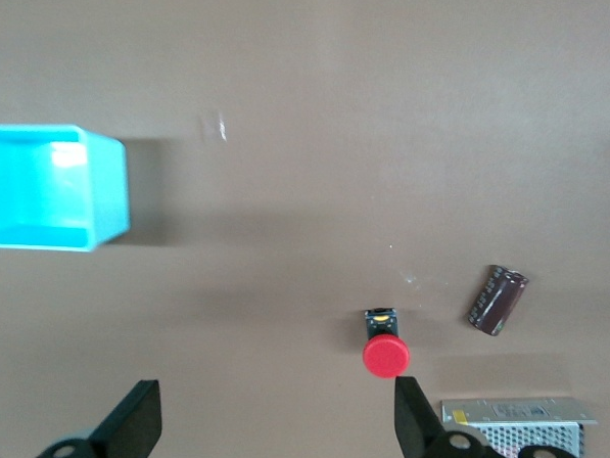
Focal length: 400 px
**Question:** Does the cyan bin at pixel (51, 189) fall at a range of less than 0.21 m from the camera?
**Answer:** no

**Question:** Does point (51, 279) fall at a range of less than 0.2 m from the camera?
**Answer:** no

**Question:** Does point (368, 242) fall at a range of less than 0.6 m from the camera?
**Answer:** yes

**Question:** Does point (289, 186) fall at a range of less than 0.19 m from the camera?
**Answer:** no

**Question:** Does point (3, 379) fall at a range of less than 0.3 m from the camera?
**Answer:** no

**Question:** Does point (120, 324) fall at a range of less than 0.57 m from the camera?
**Answer:** yes

